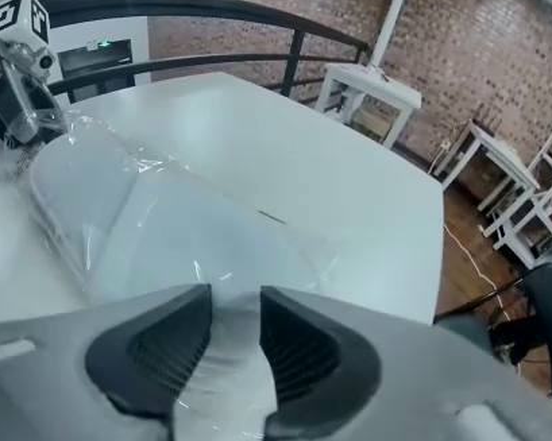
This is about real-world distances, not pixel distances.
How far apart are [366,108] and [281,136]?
2354mm

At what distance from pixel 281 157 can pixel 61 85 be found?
0.58 meters

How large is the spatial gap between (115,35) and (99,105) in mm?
5604

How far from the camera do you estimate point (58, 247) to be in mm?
115

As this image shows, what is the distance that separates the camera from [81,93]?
2.69 meters

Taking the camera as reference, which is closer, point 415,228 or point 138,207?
point 138,207

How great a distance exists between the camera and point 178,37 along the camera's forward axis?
113.18 inches

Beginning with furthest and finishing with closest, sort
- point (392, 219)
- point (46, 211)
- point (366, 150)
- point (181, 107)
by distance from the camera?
point (366, 150)
point (181, 107)
point (392, 219)
point (46, 211)

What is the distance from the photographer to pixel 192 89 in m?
0.34

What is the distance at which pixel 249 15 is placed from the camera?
1.786 feet

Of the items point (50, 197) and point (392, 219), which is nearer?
point (50, 197)

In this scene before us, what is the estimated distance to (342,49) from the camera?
1.91 metres

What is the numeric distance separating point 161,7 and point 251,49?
292.1cm

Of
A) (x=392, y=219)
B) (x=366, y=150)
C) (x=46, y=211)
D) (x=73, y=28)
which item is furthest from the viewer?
(x=73, y=28)

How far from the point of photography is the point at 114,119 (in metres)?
0.23

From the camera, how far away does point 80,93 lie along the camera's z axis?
8.744 feet

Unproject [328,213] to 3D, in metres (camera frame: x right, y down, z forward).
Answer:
(0.057, -0.007, 0.223)

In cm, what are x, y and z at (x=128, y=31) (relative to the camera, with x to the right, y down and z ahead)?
(-329.8, -435.7, 273.2)

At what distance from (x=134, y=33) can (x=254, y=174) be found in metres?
6.01

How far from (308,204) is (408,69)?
2551 mm

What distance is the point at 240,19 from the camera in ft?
1.77

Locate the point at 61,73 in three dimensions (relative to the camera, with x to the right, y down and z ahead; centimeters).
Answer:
(-472.7, -315.4, 227.1)

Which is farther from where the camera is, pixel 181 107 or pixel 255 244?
pixel 181 107
